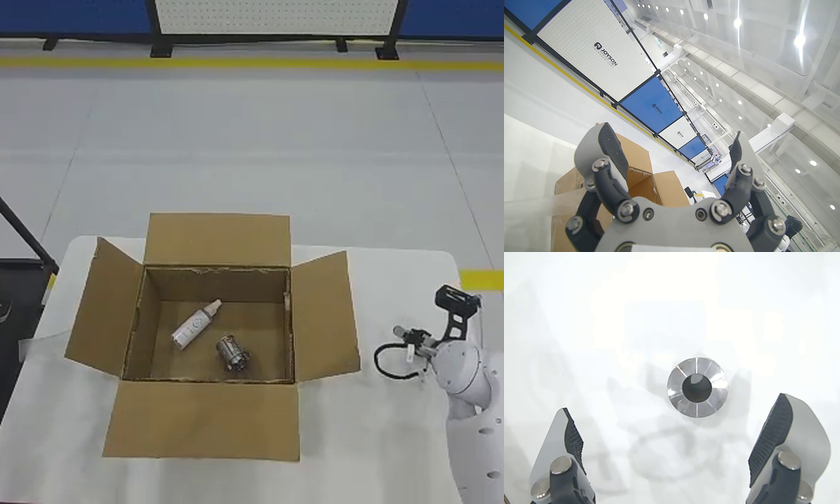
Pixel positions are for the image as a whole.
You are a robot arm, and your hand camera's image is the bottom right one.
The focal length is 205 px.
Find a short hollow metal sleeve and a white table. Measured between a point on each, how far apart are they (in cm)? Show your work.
Short hollow metal sleeve: at (696, 386), depth ≈ 12.8 cm
White table: at (670, 271), depth ≈ 16.0 cm
Difference across the image ≈ 9.5 cm
Depth difference = 16.0 - 12.8 = 3.2 cm
Distance = sqrt(difference across the image^2 + depth difference^2) = sqrt(9.5^2 + 3.2^2) = 10.0 cm
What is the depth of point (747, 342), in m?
0.162
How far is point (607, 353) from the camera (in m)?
0.183
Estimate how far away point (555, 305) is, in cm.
18.2
